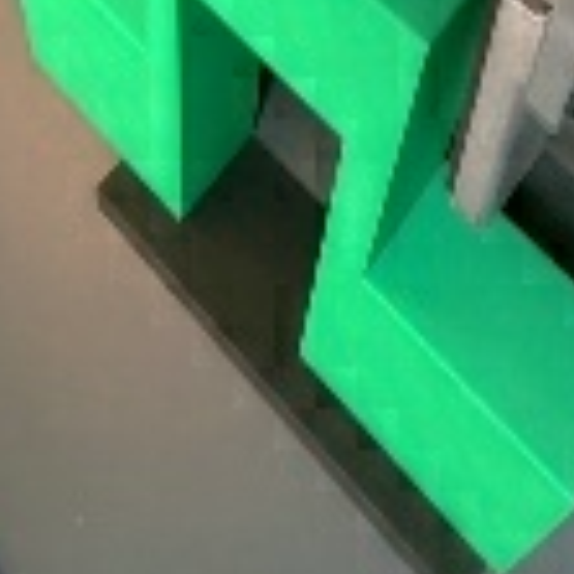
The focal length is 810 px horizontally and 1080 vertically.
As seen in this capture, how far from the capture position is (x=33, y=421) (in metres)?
0.292

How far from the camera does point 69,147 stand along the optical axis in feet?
0.869

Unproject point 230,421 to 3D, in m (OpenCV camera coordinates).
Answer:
(-0.018, 0.030, 0.254)

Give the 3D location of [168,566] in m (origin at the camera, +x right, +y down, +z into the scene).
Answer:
(-0.039, 0.068, 0.274)

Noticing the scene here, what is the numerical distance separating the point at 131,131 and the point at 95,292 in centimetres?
7.7

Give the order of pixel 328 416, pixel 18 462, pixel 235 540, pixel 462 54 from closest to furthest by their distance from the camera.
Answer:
1. pixel 462 54
2. pixel 328 416
3. pixel 235 540
4. pixel 18 462

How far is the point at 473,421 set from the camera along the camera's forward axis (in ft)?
0.531

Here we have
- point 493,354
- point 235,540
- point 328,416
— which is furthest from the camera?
point 235,540

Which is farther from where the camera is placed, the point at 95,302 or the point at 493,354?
the point at 95,302

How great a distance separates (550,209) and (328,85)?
0.084m

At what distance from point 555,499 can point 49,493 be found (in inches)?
7.65

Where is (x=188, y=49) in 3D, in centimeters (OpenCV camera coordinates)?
(-2.1, -3.8, 17.0)

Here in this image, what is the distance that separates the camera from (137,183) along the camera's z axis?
0.217 meters

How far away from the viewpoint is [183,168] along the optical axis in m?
0.197

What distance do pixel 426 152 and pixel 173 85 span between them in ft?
0.192

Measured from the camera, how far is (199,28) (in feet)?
0.555

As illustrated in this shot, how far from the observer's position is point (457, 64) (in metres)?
0.136

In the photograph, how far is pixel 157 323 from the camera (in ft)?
0.853

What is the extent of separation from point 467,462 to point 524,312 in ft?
0.088

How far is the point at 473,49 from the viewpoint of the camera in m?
0.140

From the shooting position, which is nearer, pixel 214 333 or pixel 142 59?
pixel 142 59

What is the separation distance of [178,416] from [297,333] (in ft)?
0.229

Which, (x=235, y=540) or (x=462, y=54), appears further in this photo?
(x=235, y=540)
